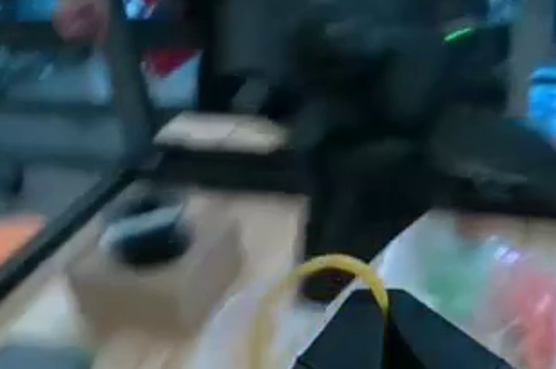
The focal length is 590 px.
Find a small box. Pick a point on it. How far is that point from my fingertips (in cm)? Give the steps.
Where the fingertips would meet: at (384, 320), depth ≈ 11.0 cm
Small box: at (163, 297), depth ≈ 43.6 cm
Forward = object depth − fingertip depth = 43.6 − 11.0 = 32.6 cm
Right of the fingertips ≈ -13.4 cm
Down from the fingertips ≈ 4.0 cm
Straight-line distance = √(forward² + right² + down²) = √(32.6² + (-13.4)² + 4.0²) = 35.5 cm
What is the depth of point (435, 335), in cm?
8.3
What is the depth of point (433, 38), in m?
0.243
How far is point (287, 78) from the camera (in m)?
0.227
